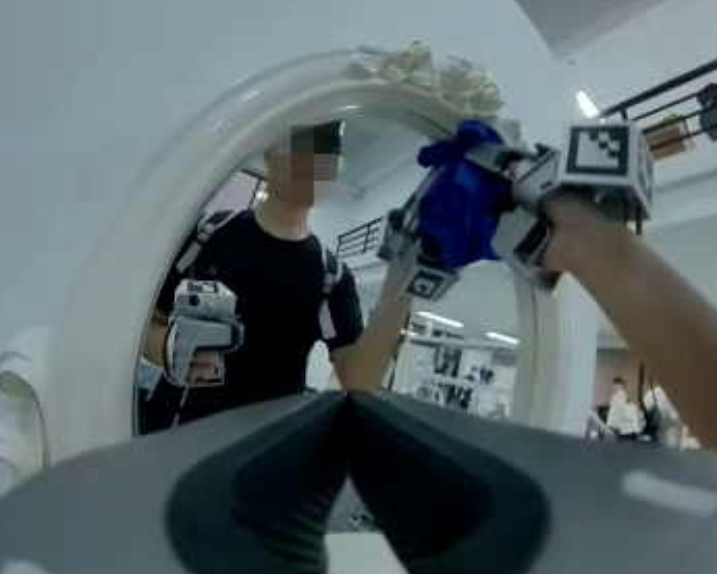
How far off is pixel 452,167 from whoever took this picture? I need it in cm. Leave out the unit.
33.5
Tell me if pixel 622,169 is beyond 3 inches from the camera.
Yes.
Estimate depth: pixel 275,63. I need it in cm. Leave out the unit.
22.3
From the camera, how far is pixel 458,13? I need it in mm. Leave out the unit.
411
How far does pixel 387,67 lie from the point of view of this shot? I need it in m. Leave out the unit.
0.268
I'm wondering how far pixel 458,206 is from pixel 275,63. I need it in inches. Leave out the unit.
9.3
